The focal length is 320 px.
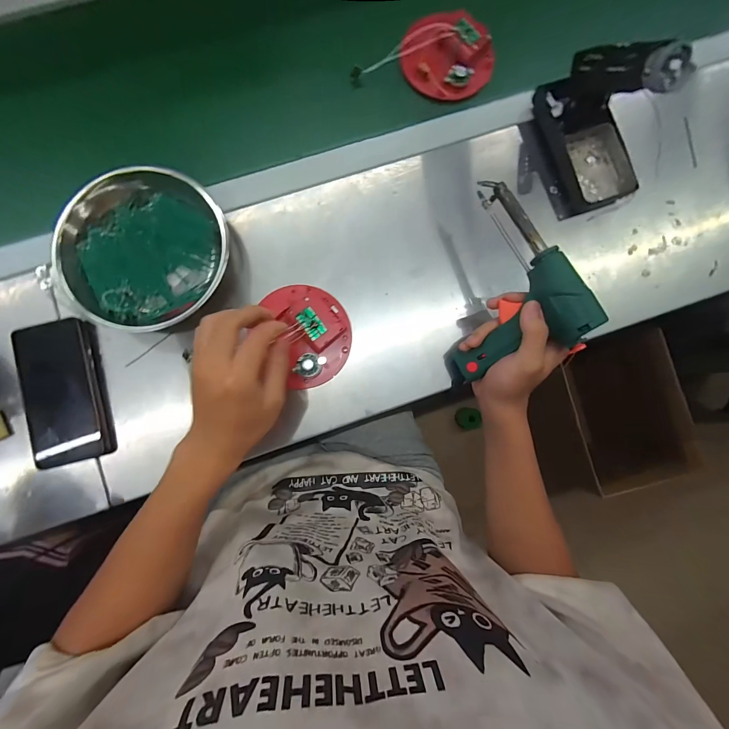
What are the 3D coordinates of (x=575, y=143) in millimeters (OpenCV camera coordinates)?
(280, -293, 426)

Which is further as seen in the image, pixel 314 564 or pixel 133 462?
pixel 133 462

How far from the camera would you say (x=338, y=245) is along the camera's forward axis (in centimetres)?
41.9

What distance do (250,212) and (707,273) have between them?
1.994 feet

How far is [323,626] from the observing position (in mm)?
228

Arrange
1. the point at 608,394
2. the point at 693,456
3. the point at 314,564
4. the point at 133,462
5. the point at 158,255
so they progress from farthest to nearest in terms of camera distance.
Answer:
the point at 608,394 > the point at 693,456 > the point at 133,462 > the point at 158,255 > the point at 314,564

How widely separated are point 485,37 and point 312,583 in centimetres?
67.3

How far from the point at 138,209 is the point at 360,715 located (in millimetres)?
517

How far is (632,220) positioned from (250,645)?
0.61m

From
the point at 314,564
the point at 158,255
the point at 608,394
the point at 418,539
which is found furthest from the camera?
the point at 608,394

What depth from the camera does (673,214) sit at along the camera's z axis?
0.43m

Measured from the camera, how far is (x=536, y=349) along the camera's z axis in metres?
0.31

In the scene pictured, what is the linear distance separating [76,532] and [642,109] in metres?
1.15

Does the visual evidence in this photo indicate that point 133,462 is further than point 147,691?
Yes

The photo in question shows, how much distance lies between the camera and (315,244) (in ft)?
1.37

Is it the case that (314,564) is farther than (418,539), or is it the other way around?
(418,539)

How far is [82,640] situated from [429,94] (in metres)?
0.71

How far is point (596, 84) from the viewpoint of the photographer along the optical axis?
388 mm

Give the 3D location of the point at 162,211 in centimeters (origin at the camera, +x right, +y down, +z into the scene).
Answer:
(-24.9, -18.9, 39.5)

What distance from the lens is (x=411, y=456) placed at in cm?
51.8

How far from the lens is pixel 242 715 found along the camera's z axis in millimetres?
172

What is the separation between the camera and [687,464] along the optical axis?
0.84 meters

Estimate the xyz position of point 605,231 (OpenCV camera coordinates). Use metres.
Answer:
(0.317, -0.175, 0.422)
